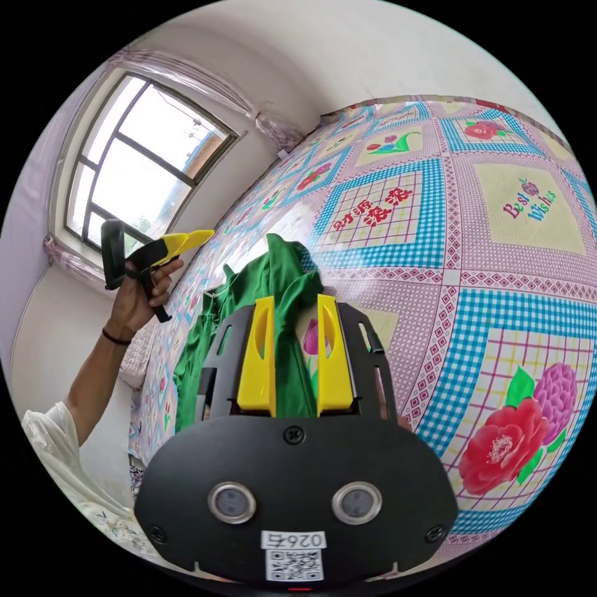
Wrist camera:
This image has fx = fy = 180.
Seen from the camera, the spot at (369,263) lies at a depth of 0.240m.
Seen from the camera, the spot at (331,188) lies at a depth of 0.399m.
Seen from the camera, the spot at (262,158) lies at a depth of 1.184m.
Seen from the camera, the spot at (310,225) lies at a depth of 0.393m.
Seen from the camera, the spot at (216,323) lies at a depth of 0.518m.
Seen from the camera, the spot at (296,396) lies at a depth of 0.225m.
